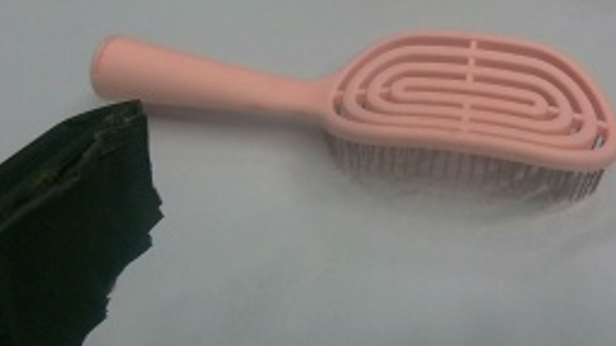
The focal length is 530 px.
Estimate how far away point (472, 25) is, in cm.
30.9
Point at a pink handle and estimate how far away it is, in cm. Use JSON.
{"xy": [148, 73], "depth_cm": 23.2}
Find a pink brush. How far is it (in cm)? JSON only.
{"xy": [474, 110], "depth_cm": 19.7}
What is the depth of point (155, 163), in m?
0.229
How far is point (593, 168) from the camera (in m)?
0.183
